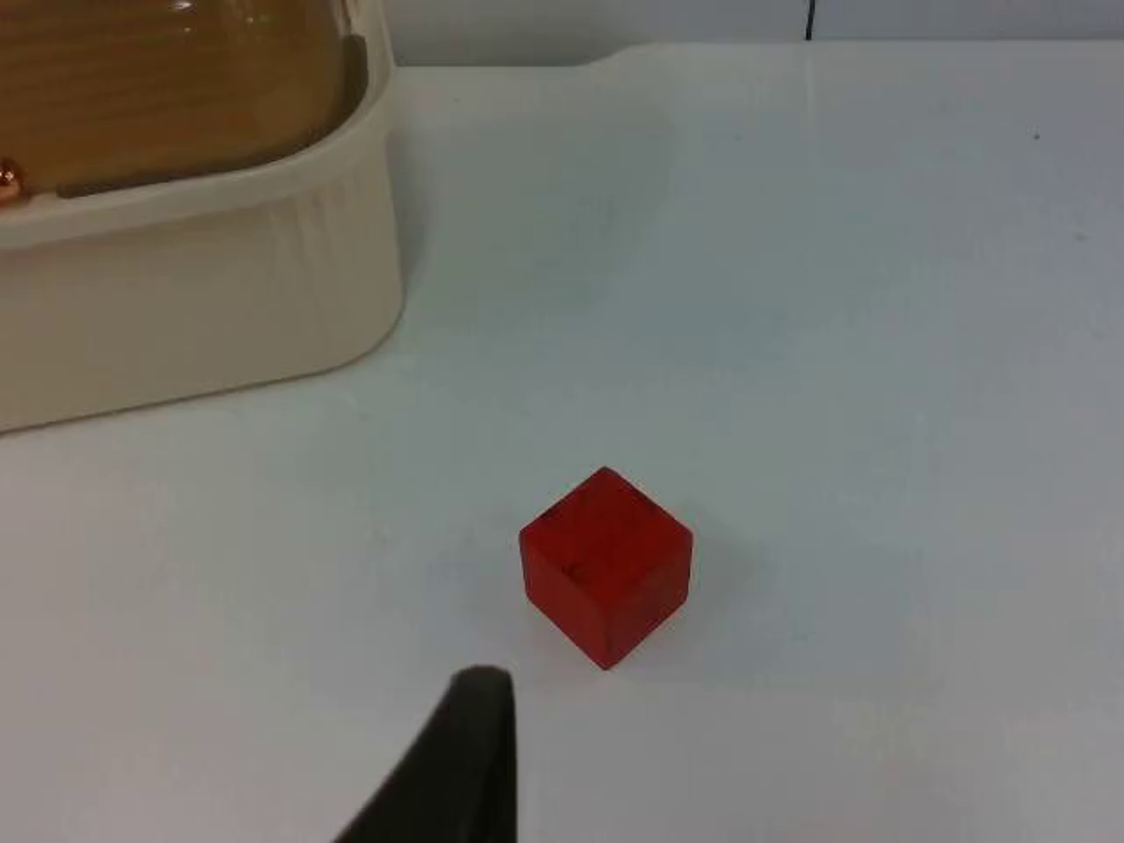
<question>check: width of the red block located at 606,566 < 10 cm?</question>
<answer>yes</answer>
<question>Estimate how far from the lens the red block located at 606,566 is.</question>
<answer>399 mm</answer>
